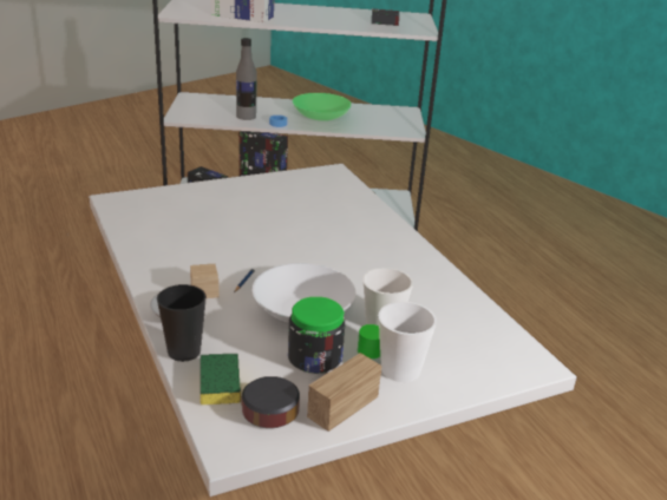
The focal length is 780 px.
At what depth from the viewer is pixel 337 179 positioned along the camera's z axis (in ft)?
6.19

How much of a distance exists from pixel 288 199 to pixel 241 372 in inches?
24.71

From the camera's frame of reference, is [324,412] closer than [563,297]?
Yes

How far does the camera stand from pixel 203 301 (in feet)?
3.97

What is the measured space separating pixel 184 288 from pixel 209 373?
5.94 inches

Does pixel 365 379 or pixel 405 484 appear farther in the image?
pixel 405 484

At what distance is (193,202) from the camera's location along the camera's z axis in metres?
1.74

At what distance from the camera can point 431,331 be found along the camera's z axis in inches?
46.78

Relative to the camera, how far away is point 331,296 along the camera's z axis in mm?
1418

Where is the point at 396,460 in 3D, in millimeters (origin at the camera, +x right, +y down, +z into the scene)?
(159, 536, 1969)

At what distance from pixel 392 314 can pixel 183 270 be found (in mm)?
453

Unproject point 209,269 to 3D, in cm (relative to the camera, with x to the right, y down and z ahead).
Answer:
(-22.3, 3.5, 140.7)

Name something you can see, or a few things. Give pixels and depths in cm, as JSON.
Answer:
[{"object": "bowl", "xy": [299, 285], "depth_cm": 144.0}, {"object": "block", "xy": [344, 392], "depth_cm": 111.2}, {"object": "cup", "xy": [403, 346], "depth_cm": 118.4}, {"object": "cylinder", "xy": [370, 341], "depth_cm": 126.1}]

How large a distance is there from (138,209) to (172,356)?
543 millimetres

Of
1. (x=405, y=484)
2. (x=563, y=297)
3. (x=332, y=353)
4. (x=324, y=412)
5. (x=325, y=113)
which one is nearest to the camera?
(x=324, y=412)

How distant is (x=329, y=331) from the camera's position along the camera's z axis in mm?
1202

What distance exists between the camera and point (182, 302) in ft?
4.13

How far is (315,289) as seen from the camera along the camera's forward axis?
56.56 inches
